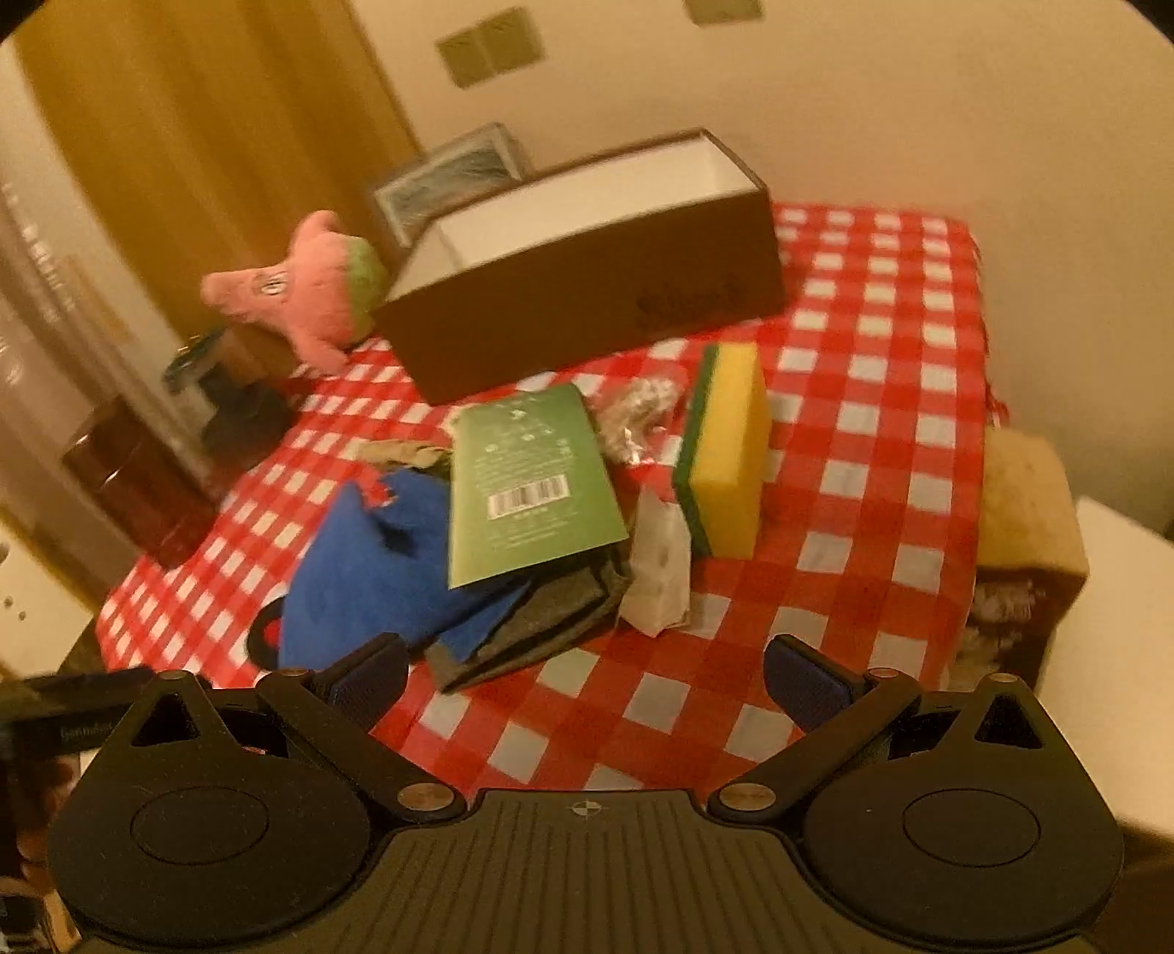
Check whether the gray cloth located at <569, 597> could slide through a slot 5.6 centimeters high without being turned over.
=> Yes.
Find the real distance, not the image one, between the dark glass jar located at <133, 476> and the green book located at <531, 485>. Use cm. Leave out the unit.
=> 46.2
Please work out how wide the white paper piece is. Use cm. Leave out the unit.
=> 3.2
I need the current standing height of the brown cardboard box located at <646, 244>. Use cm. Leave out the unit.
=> 11.6
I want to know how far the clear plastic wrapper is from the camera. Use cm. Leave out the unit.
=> 36.7
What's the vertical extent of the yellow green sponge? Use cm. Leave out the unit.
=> 6.7
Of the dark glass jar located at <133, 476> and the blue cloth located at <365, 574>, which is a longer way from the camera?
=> dark glass jar
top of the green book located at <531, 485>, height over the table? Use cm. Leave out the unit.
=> 5.7
